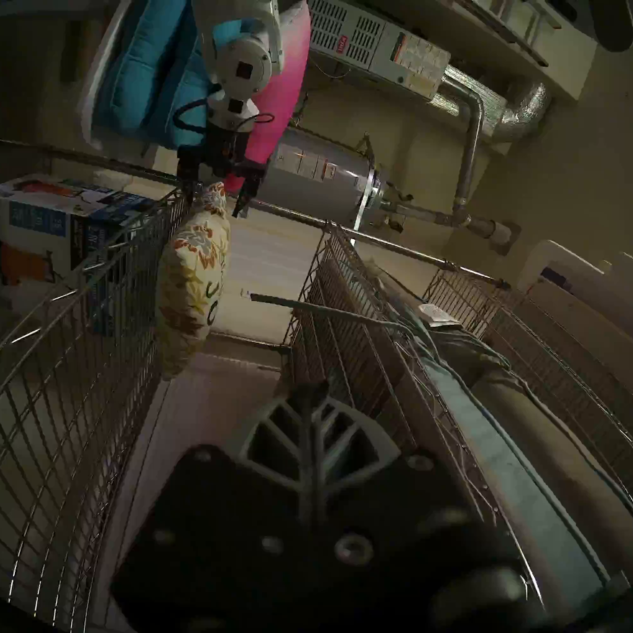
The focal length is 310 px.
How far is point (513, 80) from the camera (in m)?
2.13
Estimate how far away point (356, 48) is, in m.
1.72
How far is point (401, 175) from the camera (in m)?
2.81
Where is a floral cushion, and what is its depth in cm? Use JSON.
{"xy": [195, 258], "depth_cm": 48.2}
